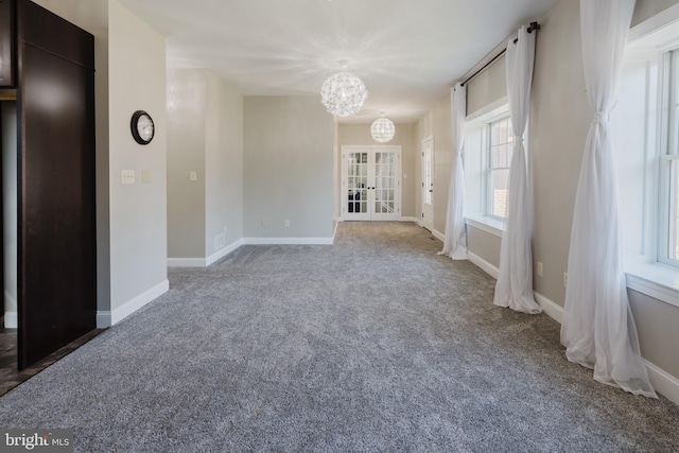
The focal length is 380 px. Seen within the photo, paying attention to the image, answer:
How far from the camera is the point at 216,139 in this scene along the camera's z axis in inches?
215

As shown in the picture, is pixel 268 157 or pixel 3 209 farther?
pixel 268 157

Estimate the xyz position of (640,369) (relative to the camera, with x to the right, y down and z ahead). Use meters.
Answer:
(1.62, 0.77, 2.06)

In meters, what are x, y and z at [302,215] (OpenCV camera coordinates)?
(-0.66, -0.19, 6.91)

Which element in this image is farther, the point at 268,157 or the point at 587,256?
the point at 268,157

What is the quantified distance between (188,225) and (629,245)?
4.72 m

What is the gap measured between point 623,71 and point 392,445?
2525mm

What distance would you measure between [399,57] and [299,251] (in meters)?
3.20

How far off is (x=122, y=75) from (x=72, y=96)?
52 centimetres

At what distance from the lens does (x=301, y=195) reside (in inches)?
270

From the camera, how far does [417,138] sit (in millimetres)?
10047

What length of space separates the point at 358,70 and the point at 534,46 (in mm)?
2260

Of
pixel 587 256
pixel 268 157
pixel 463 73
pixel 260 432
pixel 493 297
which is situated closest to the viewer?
pixel 260 432

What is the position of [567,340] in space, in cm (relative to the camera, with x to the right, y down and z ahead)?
(149, 74, 252)

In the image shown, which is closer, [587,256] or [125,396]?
[125,396]

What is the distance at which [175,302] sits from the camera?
3568mm

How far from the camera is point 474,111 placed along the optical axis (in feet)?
17.1

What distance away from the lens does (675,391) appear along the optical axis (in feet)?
6.30

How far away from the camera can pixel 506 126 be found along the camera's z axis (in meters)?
4.86

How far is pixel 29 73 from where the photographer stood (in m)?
2.29

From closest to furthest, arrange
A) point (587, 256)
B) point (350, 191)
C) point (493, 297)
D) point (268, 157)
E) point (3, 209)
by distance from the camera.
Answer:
point (587, 256), point (3, 209), point (493, 297), point (268, 157), point (350, 191)

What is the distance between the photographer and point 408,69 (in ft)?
16.6

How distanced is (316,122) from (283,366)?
5170 millimetres
